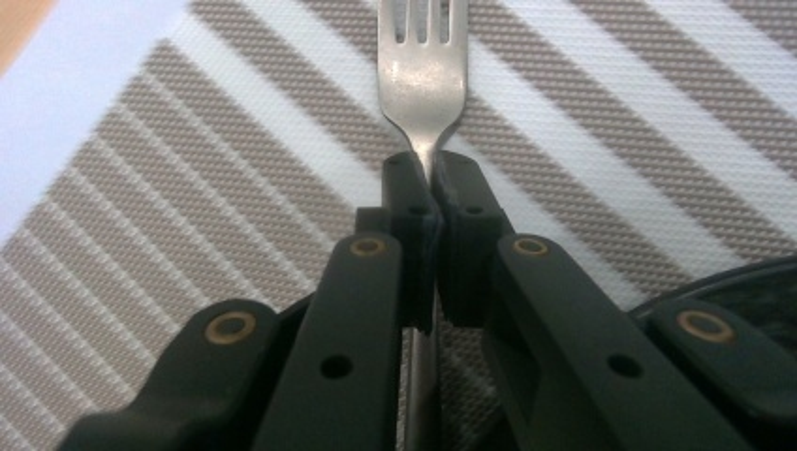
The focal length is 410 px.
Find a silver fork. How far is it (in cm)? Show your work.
Location: (421, 66)
Opposite edges: (380, 89), (465, 89)
Apparent span = 465 - 380 = 85 px
Physical span: about 2.3 cm
Depth = focal length * physical span / apparent span = 410 * 2.3 / 85 = 11.1 cm
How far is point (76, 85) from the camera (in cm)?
12.0
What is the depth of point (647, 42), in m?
0.104
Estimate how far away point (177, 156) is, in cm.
11.7
